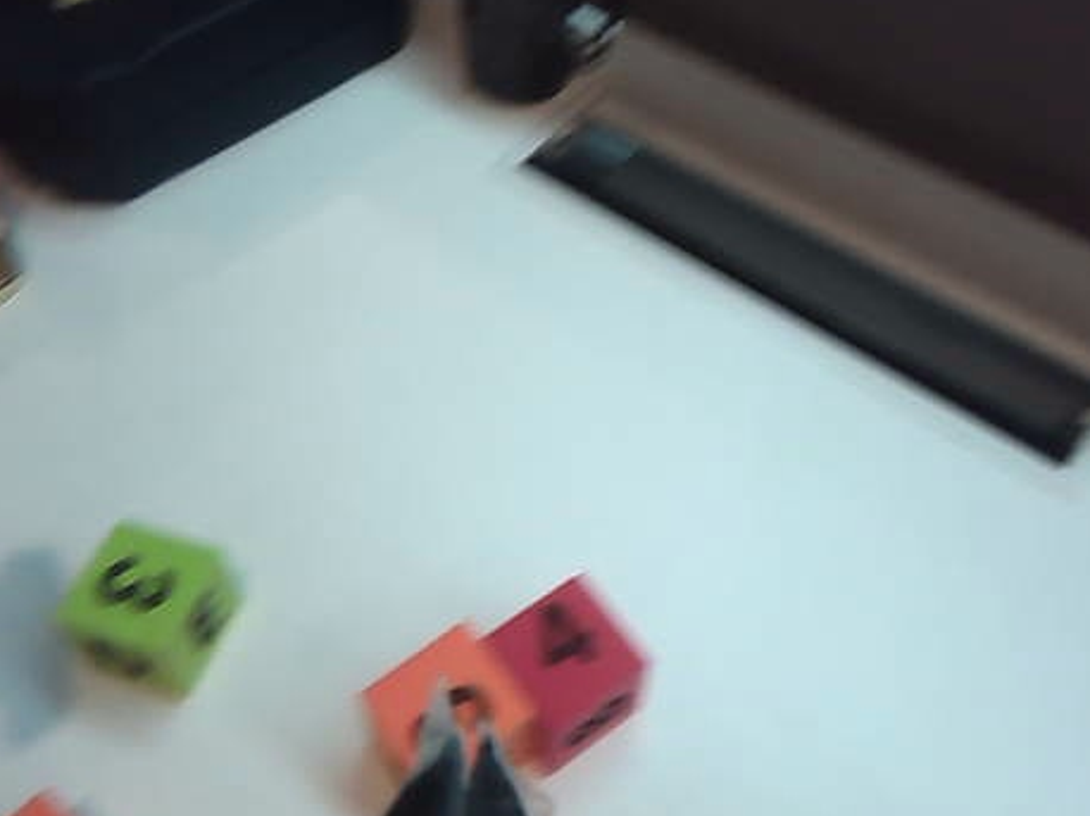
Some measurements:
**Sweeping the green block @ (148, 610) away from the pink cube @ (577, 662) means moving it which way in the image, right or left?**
left

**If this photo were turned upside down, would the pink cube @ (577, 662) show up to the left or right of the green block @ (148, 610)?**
left

